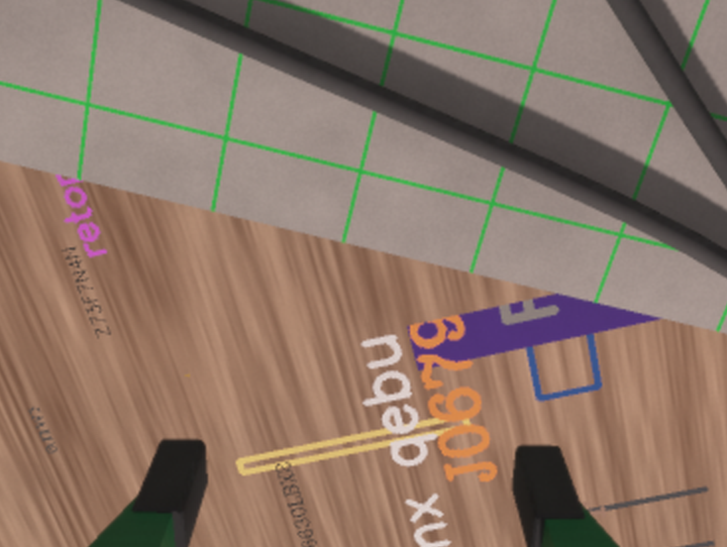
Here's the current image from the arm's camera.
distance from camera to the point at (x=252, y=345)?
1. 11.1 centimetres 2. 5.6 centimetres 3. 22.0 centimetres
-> 3. 22.0 centimetres
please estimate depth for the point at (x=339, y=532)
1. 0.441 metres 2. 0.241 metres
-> 2. 0.241 metres
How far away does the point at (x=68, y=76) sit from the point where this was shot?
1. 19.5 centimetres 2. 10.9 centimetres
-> 1. 19.5 centimetres
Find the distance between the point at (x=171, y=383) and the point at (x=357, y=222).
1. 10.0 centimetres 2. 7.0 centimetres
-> 2. 7.0 centimetres
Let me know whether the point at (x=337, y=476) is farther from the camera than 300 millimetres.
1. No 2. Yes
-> 1. No
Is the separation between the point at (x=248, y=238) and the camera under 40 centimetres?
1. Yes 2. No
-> 1. Yes
